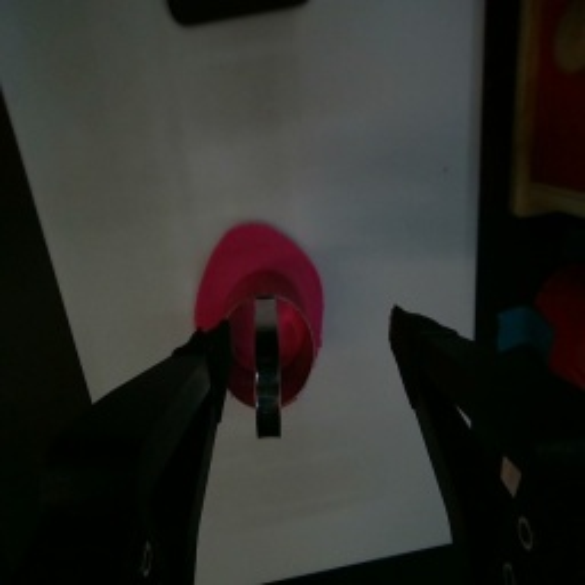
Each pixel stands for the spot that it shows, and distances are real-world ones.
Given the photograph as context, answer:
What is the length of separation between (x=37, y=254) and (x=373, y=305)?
21.3 centimetres

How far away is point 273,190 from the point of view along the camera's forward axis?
0.706 feet

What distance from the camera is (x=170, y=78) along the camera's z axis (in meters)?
0.19

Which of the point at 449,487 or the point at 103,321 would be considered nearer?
the point at 449,487

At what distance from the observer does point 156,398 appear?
0.09 m

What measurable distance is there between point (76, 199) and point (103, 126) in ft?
0.12

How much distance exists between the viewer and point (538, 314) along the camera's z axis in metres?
0.25

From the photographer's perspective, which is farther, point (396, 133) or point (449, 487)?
point (396, 133)

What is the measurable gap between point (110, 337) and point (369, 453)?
0.648 ft

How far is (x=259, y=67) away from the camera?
0.642ft

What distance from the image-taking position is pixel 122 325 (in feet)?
0.77

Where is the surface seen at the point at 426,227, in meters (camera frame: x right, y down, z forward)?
(0.087, -0.032, 0.228)

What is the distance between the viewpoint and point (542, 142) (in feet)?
0.67

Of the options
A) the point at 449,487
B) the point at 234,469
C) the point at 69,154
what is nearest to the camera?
the point at 449,487

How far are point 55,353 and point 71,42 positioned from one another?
144mm

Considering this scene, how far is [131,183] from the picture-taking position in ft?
0.68

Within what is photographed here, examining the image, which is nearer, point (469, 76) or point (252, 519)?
point (469, 76)

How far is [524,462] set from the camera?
0.07 m

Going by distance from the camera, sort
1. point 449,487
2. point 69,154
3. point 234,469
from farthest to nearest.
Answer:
point 234,469 > point 69,154 > point 449,487

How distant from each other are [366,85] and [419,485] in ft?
0.76

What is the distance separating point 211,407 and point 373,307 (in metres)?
0.15

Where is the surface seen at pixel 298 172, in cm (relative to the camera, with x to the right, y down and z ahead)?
(0.5, -5.4, 21.3)

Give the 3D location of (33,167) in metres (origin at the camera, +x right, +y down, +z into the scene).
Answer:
(-0.147, -0.054, 0.202)
